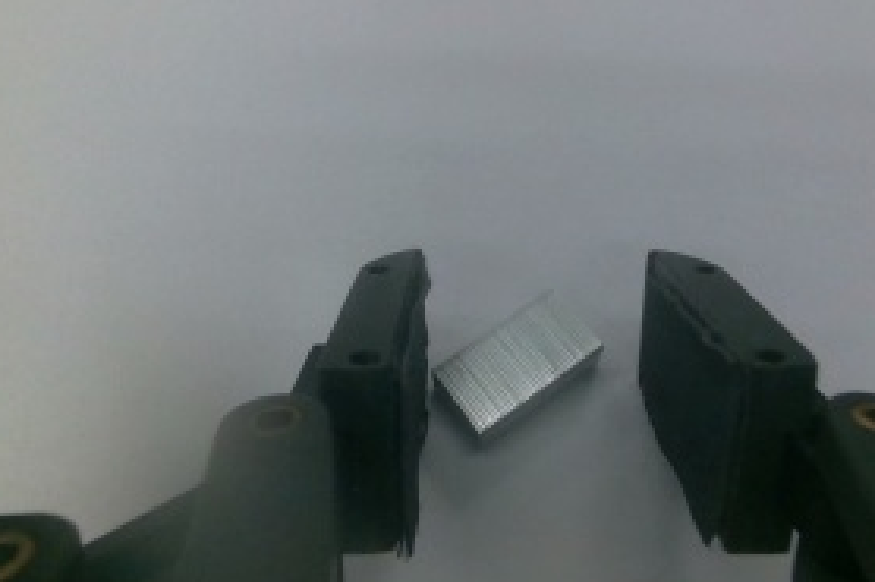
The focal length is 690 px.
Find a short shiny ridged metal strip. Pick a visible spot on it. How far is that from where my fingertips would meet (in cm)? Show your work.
Where the fingertips would meet: at (528, 303), depth ≈ 11.2 cm
Short shiny ridged metal strip: at (505, 372), depth ≈ 10.4 cm
Ahead = object depth - fingertip depth = 10.4 - 11.2 = -0.8 cm
Right of the fingertips ≈ -0.4 cm
Down from the fingertips ≈ 1.0 cm
Total distance = √(ahead² + right² + down²) = √((-0.8)² + (-0.4)² + 1.0²) = 1.3 cm
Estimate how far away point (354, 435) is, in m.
0.068
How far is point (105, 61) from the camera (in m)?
0.145
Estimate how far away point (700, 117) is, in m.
0.137
